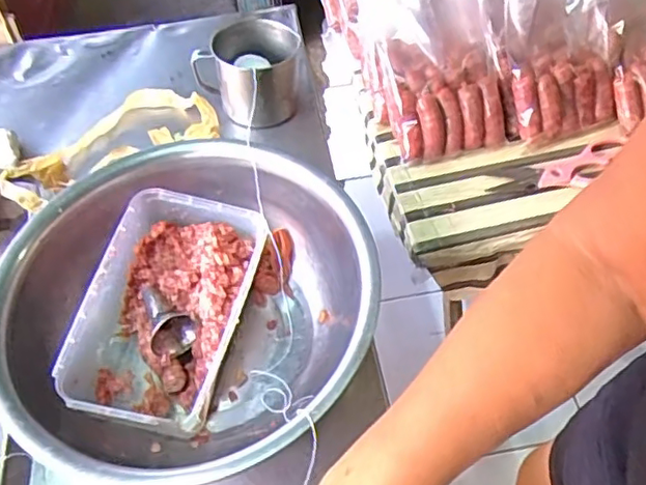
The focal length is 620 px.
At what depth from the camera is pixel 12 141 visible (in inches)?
34.47

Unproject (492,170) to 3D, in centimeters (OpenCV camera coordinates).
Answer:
(20.6, -8.8, 74.8)

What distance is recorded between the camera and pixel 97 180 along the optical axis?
2.278 feet

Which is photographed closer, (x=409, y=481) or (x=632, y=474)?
(x=409, y=481)

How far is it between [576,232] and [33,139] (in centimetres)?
80.6

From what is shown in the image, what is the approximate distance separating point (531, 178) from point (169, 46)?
2.099 ft

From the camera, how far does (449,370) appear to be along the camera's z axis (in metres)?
0.369

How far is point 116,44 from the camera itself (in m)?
1.032

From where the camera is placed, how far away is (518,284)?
1.211 ft

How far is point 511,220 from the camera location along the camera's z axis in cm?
70.7

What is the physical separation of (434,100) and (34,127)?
1.932 ft

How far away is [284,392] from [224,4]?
1927 millimetres

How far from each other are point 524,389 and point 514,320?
0.131 feet

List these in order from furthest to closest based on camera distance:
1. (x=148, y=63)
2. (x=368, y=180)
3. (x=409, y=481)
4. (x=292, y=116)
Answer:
(x=368, y=180)
(x=148, y=63)
(x=292, y=116)
(x=409, y=481)

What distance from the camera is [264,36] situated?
897 millimetres

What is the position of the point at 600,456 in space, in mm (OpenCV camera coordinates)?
(238, 183, 525)

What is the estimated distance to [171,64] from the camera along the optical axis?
101.2 centimetres

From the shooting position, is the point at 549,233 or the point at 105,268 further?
the point at 105,268

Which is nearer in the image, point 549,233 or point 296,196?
point 549,233

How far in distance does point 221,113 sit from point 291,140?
119mm

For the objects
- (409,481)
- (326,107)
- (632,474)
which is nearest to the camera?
(409,481)

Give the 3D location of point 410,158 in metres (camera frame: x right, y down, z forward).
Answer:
(0.106, -0.103, 0.750)

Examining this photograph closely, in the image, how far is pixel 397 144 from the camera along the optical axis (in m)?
0.775
